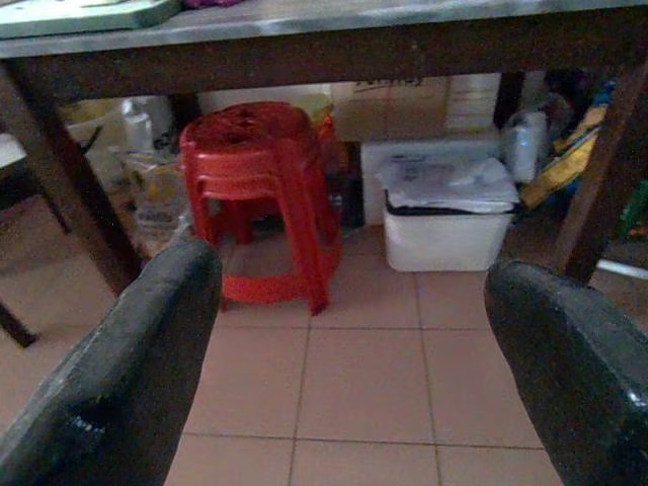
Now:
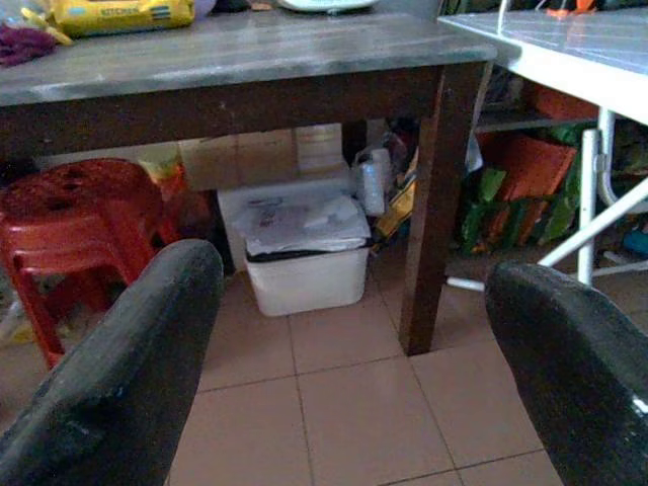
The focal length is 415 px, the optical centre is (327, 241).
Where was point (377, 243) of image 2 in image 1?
[519, 212]
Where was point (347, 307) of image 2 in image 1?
[479, 273]
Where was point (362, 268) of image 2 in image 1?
[501, 236]
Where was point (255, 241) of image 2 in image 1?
[398, 194]
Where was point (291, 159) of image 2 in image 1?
[440, 116]
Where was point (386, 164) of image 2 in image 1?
[541, 129]
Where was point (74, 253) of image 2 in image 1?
[245, 183]
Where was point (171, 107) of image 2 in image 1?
[366, 46]
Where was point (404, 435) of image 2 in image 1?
hidden
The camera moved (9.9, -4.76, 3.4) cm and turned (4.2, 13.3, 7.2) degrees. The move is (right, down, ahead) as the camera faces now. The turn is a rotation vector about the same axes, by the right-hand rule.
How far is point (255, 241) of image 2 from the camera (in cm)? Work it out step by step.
Match in image 1: (398, 194)
Lens distortion: small
Corrected for the turn = (398, 194) rotated by (-4.2, -13.3, -7.2) degrees = (297, 223)
Parallax in x = 297 - 255 = 42 px
Pixels from centre = 297 - 327 = -30 px
Depth = (focal length · move right - pixels from centre · move ahead) / parallax = (415 · 9.9 - (-30) · 3.4) / 42 = (4108.5 - (-102)) / 42 = 4210.5 / 42 = 100.2 cm
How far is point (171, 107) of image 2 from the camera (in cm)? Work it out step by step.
Match in image 1: (366, 46)
Lens distortion: small
Corrected for the turn = (366, 46) rotated by (-4.2, -13.3, -7.2) degrees = (247, 83)
Parallax in x = 247 - 171 = 76 px
Pixels from centre = 247 - 327 = -80 px
Depth = (focal length · move right - pixels from centre · move ahead) / parallax = (415 · 9.9 - (-80) · 3.4) / 76 = (4108.5 - (-272)) / 76 = 4380.5 / 76 = 57.6 cm
